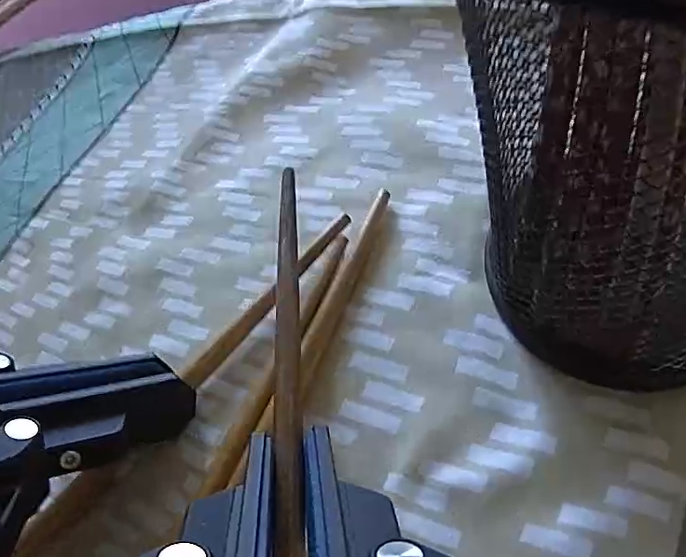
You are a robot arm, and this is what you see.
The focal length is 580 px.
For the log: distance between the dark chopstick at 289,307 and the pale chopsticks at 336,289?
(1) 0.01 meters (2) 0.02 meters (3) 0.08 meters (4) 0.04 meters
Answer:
(2) 0.02 meters
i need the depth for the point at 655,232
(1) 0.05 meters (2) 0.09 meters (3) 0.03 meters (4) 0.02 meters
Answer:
(2) 0.09 meters
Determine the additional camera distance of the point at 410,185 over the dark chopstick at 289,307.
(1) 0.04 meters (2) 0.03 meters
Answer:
(1) 0.04 meters
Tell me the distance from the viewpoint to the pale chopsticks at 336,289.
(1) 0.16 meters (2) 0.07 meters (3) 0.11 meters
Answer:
(1) 0.16 meters
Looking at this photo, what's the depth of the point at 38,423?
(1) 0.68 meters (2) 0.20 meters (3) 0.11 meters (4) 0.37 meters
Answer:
(3) 0.11 meters
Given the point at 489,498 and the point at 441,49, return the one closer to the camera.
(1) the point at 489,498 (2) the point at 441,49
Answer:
(1) the point at 489,498
